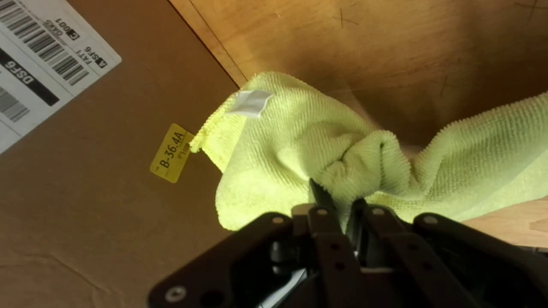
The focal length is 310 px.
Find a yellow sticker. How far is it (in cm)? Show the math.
Location: (171, 153)
Edges: (161, 177), (185, 129)
Span in pixels = √((185 − 161)² + (177 − 129)²) = 54 px
Physical span ≈ 4.6 cm
Distance = focal length × physical span / span in pixels = 310 × 4.6 / 54 = 26.4 cm
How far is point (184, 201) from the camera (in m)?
0.256
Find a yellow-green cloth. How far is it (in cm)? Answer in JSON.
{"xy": [274, 141], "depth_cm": 17.4}
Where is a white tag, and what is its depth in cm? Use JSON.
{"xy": [250, 103], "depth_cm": 17.8}
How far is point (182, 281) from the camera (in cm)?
8.8
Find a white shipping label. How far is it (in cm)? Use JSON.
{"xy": [46, 55], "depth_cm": 20.7}
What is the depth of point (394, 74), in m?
0.241
